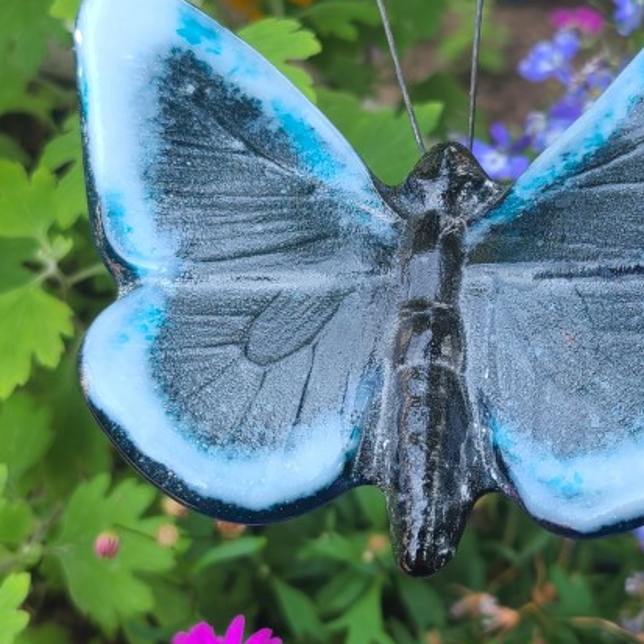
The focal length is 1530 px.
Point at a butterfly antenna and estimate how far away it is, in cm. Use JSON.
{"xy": [479, 22], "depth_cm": 33.7}
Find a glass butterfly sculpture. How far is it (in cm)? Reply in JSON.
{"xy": [451, 272], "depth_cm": 34.4}
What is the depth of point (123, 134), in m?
0.35
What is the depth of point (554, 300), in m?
0.34
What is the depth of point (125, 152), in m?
0.35
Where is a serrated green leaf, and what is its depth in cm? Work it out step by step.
Position in the image: (131, 559)
Edges: (106, 476), (113, 629)
Size in pixels = sqrt((113 - 106)^2 + (629 - 476)^2) = 153 px
True size: about 4.0 cm
Depth = focal length * true size / size in pixels = 1530 * 4.0 / 153 = 40.0 cm
